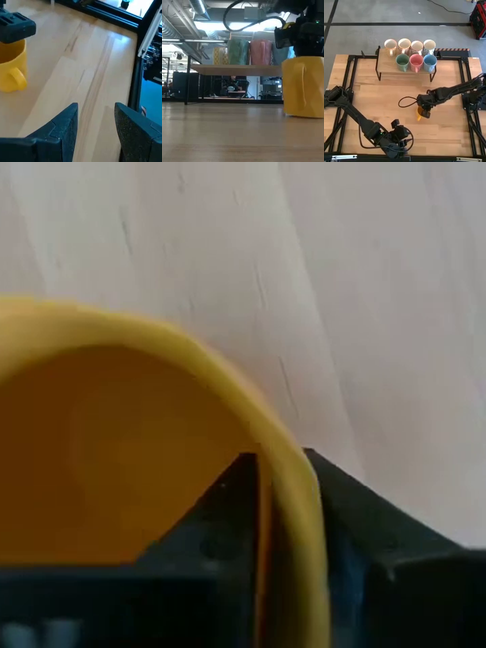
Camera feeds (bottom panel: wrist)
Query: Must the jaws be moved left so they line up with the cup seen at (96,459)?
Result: yes
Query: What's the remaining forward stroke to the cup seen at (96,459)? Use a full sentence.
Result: The axial distance from the jaws to the cup seen at (96,459) is 1.8 in.
